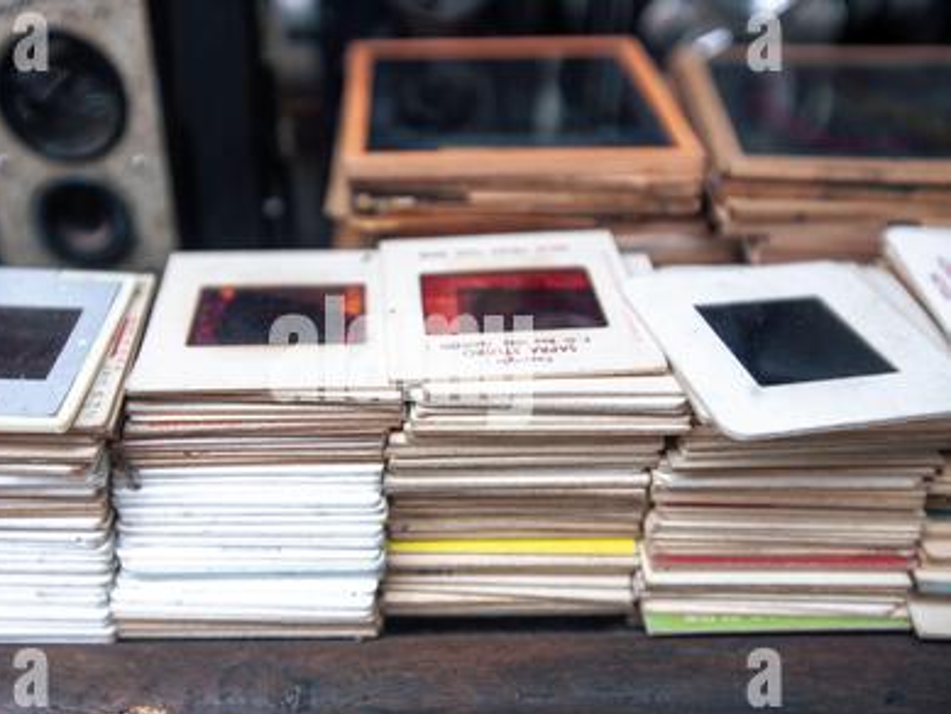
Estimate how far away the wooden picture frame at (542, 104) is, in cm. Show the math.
Edge pixels: (339, 127), (699, 141)
Physical span ≈ 7.7 cm
Span in pixels = √((699 - 339)² + (141 - 127)²) = 360 px
Focal length ≈ 1230 px
Distance from the camera = focal length · physical span / span in pixels = 1230 · 7.7 / 360 = 26.3 cm
